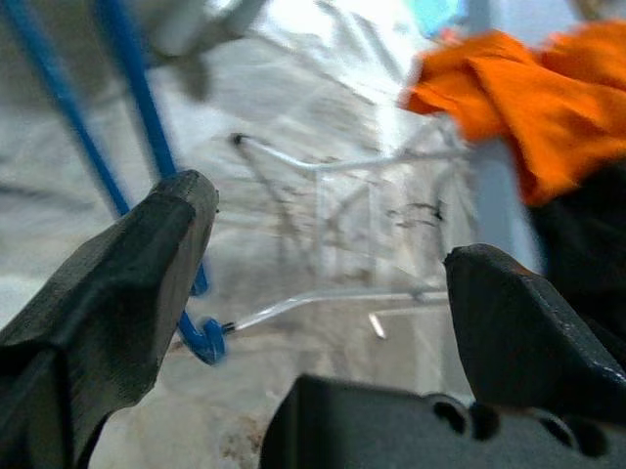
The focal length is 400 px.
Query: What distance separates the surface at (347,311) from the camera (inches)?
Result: About 43.1 inches.
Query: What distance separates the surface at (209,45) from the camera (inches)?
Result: About 38.6 inches.
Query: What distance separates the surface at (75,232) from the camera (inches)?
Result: About 30.2 inches.
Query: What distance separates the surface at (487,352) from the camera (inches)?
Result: About 3.1 inches.
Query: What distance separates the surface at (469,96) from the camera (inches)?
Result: About 14.7 inches.
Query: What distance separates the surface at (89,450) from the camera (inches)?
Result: About 2.5 inches.
